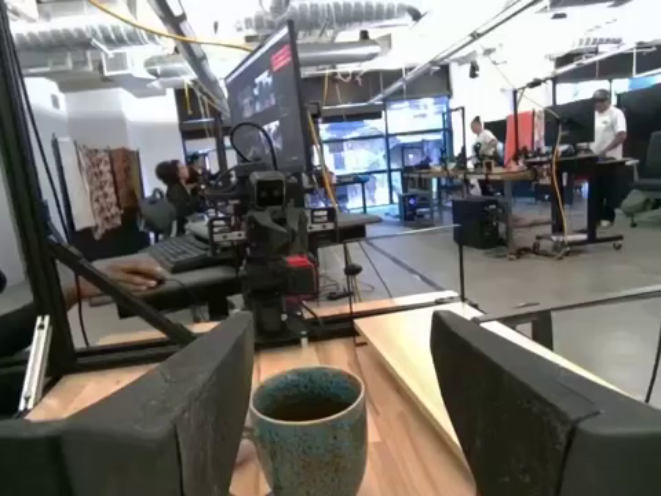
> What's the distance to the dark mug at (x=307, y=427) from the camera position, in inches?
13.4 in
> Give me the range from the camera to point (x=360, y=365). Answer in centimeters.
68.1 cm
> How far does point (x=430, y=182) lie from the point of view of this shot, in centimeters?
561.3 cm
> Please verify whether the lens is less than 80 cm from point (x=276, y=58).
no
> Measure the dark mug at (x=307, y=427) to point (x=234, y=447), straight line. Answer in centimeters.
27.3 cm
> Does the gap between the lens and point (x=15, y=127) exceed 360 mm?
yes
